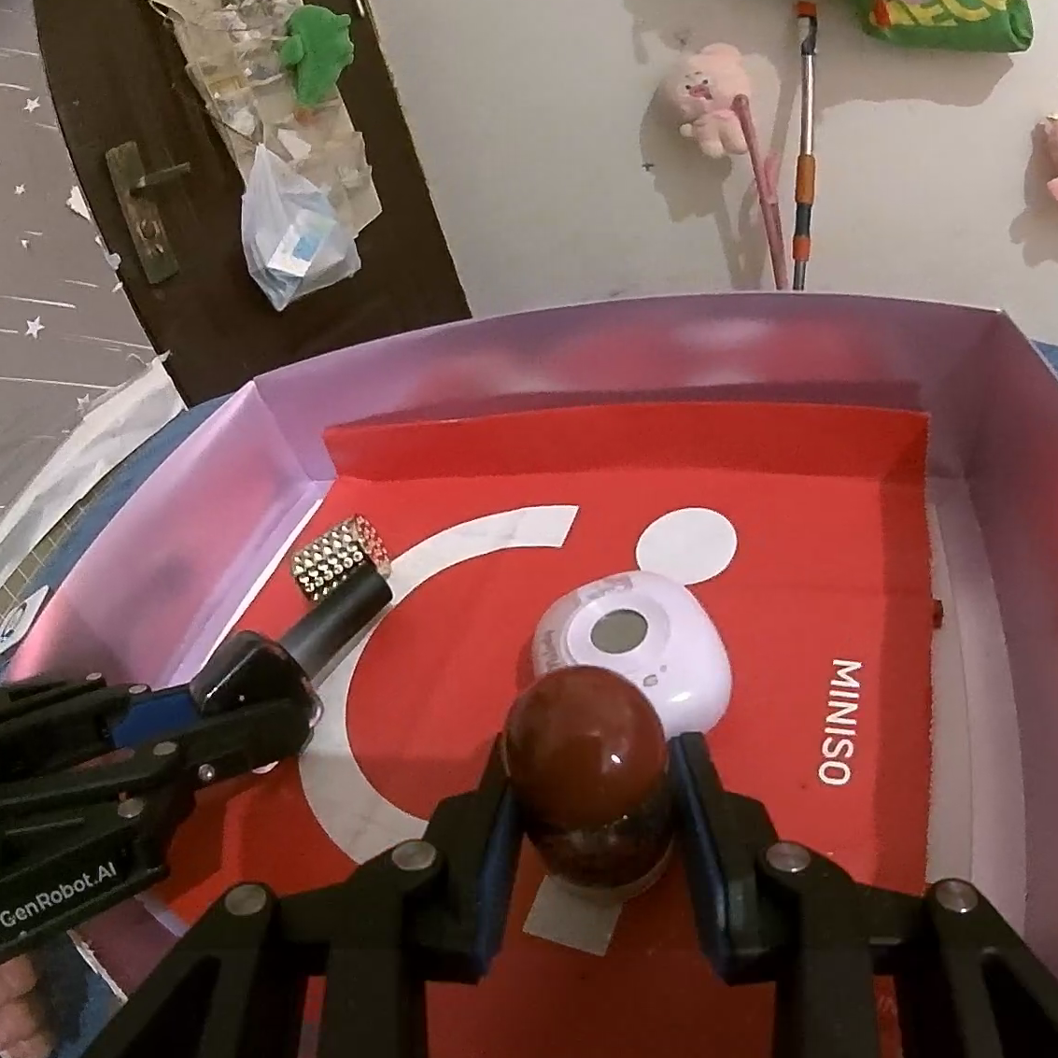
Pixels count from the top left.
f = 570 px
(1) 5cm of clearance, enough for the brown egg-shaped bottle? Write 1 for yes and 0 for no.
Solution: 1
(2) Depth to the brown egg-shaped bottle, please. Use centimeters.
Solution: 8.5cm or so.
